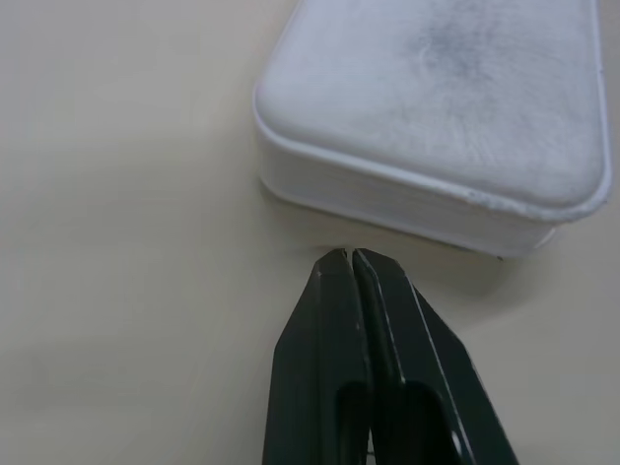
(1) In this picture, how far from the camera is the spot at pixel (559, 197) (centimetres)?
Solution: 7.8 centimetres
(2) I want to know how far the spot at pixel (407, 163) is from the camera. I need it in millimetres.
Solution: 81 millimetres
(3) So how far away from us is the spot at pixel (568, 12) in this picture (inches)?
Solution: 3.9 inches
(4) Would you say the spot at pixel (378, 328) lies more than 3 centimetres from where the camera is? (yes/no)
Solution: yes
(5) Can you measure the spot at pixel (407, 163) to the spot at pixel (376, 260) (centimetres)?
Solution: 2.2 centimetres
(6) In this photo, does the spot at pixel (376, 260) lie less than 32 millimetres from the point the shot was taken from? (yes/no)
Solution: no
